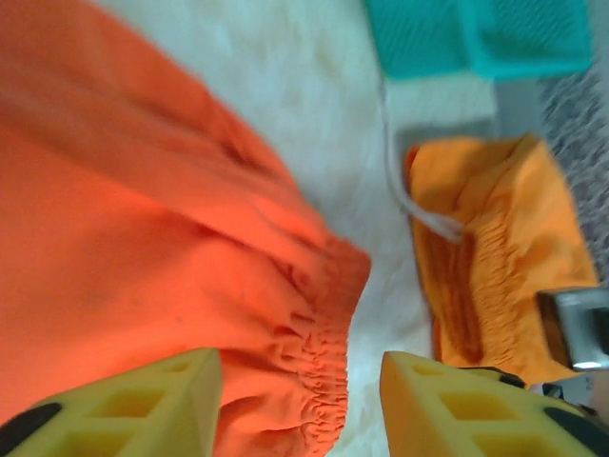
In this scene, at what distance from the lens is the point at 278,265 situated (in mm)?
228

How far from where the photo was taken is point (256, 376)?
0.216 m

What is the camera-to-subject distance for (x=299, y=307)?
23.0 cm

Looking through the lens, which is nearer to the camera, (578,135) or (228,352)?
(228,352)

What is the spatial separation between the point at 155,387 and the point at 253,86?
247mm

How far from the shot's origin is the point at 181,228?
0.640 ft

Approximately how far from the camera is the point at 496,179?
38.0 centimetres

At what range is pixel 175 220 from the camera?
0.637ft

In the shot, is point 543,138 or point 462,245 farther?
point 543,138

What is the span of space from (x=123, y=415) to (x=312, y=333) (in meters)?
0.176

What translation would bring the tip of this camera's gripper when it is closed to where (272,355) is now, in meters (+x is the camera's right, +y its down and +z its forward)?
(-0.016, 0.041, 0.133)

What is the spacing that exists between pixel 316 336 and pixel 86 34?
21.4 cm

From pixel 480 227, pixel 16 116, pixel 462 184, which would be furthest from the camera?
pixel 462 184

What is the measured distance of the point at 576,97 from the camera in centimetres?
52.1

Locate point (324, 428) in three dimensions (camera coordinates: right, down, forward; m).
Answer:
(0.016, 0.126, 0.237)

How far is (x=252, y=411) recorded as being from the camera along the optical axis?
21.3cm

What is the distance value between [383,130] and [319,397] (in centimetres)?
25.2

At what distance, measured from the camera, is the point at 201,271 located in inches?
7.70

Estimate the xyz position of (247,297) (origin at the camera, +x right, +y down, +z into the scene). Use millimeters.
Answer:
(-28, 37, 212)

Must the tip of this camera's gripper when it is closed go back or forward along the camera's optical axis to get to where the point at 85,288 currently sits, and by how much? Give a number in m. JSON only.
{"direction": "forward", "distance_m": 0.069}

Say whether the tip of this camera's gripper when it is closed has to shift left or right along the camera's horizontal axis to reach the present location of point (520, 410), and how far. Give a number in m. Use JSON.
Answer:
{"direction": "right", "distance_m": 0.037}

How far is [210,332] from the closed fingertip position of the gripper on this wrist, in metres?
0.112

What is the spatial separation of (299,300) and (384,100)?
0.241m

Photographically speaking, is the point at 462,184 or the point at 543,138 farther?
the point at 543,138

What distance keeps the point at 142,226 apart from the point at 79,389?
0.124 m

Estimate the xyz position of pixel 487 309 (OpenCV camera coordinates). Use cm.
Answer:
(18.4, 7.6, 36.2)

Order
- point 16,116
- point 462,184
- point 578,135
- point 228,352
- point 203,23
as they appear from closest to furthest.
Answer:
point 16,116, point 228,352, point 203,23, point 462,184, point 578,135
